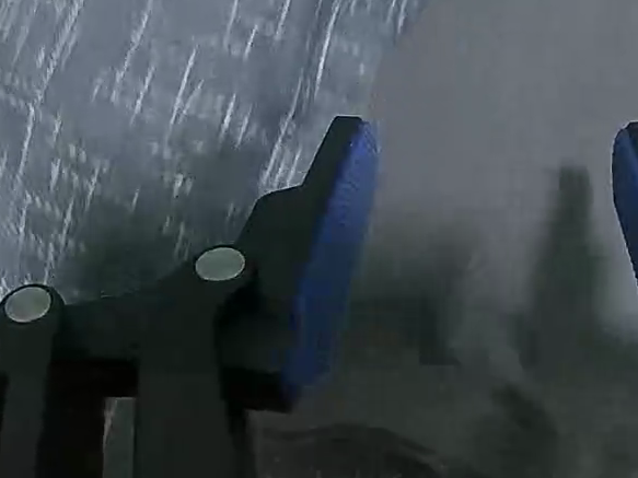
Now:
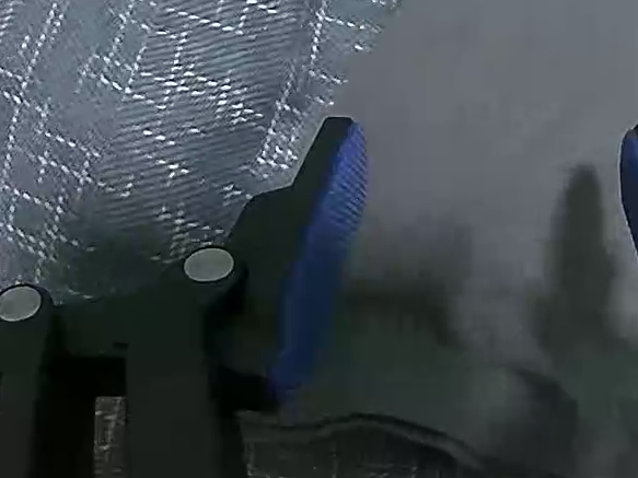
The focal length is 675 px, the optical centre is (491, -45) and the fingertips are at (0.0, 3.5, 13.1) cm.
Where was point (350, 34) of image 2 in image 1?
[354, 60]
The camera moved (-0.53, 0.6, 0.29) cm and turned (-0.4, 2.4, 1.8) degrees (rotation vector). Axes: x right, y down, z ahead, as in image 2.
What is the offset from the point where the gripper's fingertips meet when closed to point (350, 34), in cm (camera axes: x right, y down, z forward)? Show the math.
In image 1: (354, 60)
Lens distortion: small
Corrected for the turn = (354, 60) rotated by (0.4, -2.4, -1.8) degrees = (328, 61)
Disparity in y = 61 - 34 = 27 px
Pixels from centre = 61 - (-45) = 106 px
Depth = (focal length × move down - pixels from centre × move ahead) / disparity = (675 × 0.6 - 106 × 0.29) / 27 = (405 - 30.74) / 27 = 374.26 / 27 = 13.9 cm
Right of the camera = (x - centre x) × depth / focal length = (350 - 491) × 13.9 / 675 = -2.9 cm
Down from the camera = (y - centre y) × depth / focal length = (34 - (-45)) × 13.9 / 675 = 1.6 cm
Offset = (right, down, depth) - fingertips = (-2.9, 1.6, 13.9) - (0.0, 3.5, 13.1) = (-2.9, -1.9, 0.8) cm
Would the fingertips close on that exact spot? maybe
